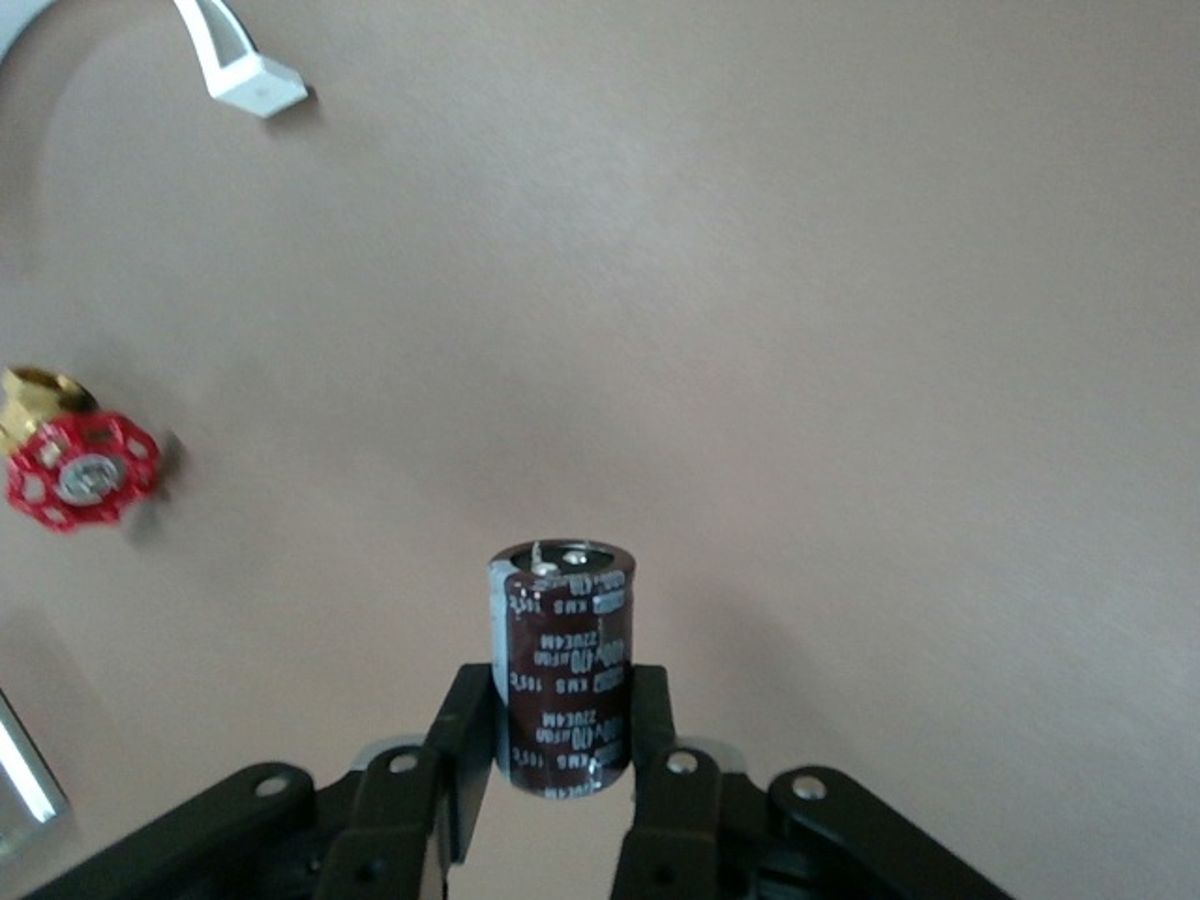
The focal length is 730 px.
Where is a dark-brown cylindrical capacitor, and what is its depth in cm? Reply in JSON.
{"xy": [559, 591], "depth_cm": 13.8}
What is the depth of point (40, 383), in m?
0.300
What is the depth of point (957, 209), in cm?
22.8
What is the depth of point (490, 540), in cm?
27.2
